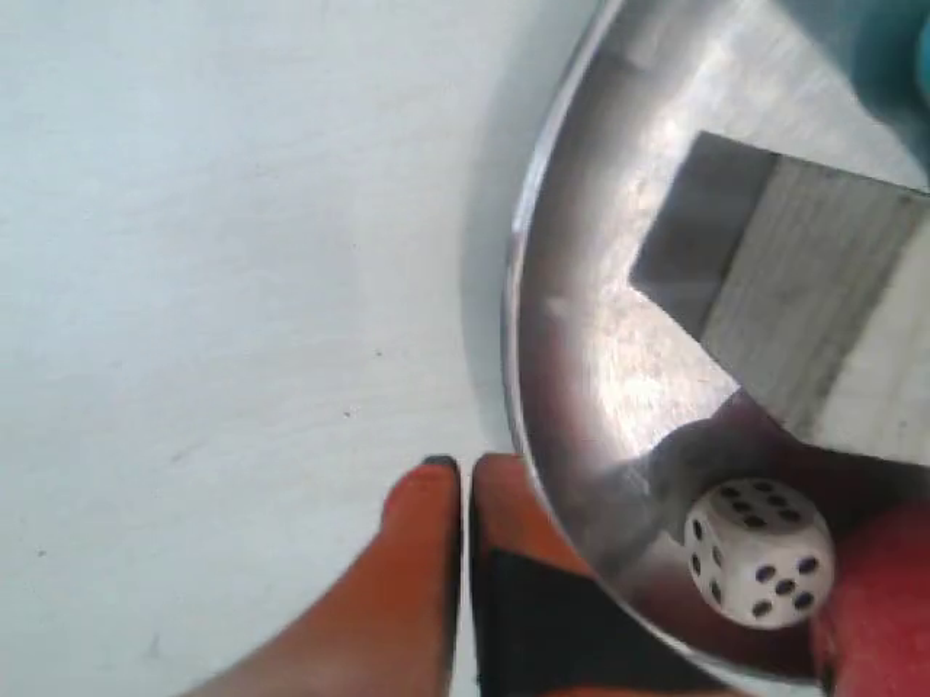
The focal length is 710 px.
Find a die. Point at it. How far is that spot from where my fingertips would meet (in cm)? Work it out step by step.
Where the fingertips would meet: pixel (472, 506), depth ~ 12.0 cm
Die: pixel (756, 549), depth ~ 17.4 cm
Ahead = object depth - fingertip depth = 17.4 - 12.0 = 5.4 cm
Right of the fingertips ~ 6.9 cm
Down from the fingertips ~ 2.4 cm
Straight-line distance = sqrt(ahead**2 + right**2 + down**2) = sqrt(5.4**2 + 6.9**2 + 2.4**2) = 9.1 cm
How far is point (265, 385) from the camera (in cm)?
16.5
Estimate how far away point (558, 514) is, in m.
0.177
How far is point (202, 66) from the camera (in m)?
0.135
